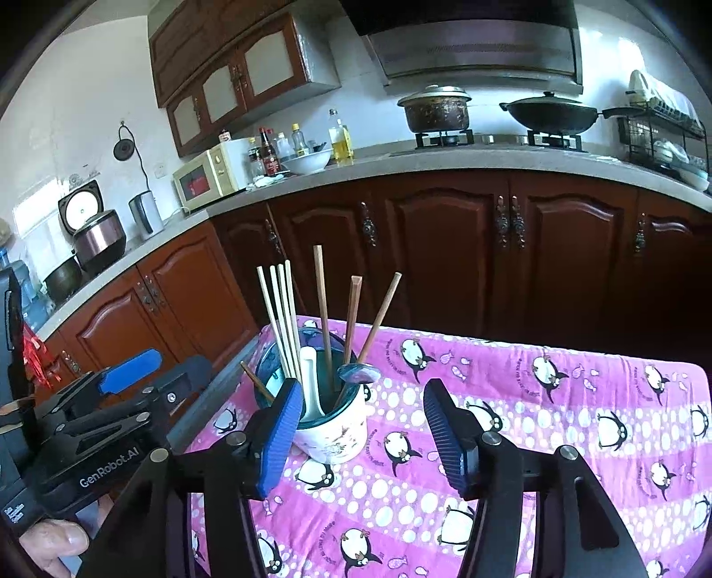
(1) What's nearer the camera in this picture, the white spoon seen at (309, 382) or the surface at (265, 228)? Format: JSON
Solution: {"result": "white spoon seen at (309, 382)"}
(2) Could you estimate how far the metal spoon seen at (358, 372) is from the camera (cm)? Roughly is fine. Format: JSON
Solution: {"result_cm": 25}
(3) What depth does the camera see the surface at (347, 210) at (cm)? Roughly is fine. Format: JSON
Solution: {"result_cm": 80}
(4) What is the depth value of the surface at (405, 408) (cm)? Roughly is fine. Format: JSON
Solution: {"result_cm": 36}
(5) What's the as-the-crow-flies distance from the white spoon seen at (309, 382) to the surface at (265, 228) (cm)? Roughly is fine. Format: JSON
Solution: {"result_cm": 89}
